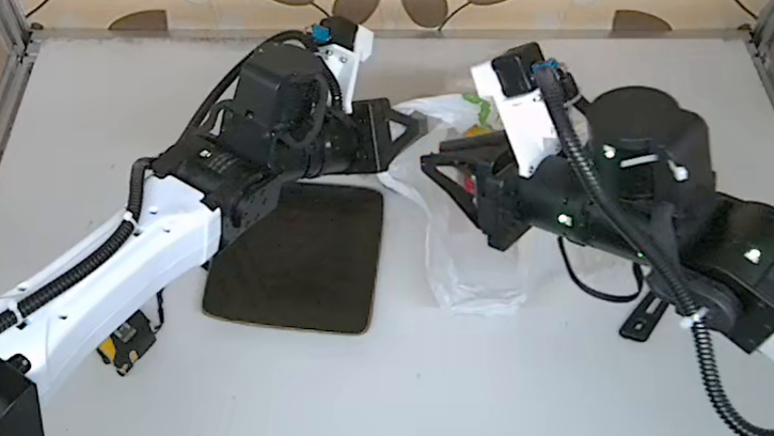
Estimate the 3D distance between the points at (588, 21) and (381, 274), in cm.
55.6
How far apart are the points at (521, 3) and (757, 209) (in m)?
0.749
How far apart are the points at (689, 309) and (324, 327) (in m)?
0.511
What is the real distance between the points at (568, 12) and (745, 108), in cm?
29.6
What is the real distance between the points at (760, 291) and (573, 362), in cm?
46.9
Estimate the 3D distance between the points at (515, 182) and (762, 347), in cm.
18.8
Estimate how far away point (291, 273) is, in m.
0.954
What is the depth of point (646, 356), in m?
0.910
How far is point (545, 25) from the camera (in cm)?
125.4
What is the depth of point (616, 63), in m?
1.246
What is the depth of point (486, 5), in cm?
123.5
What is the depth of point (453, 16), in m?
1.247
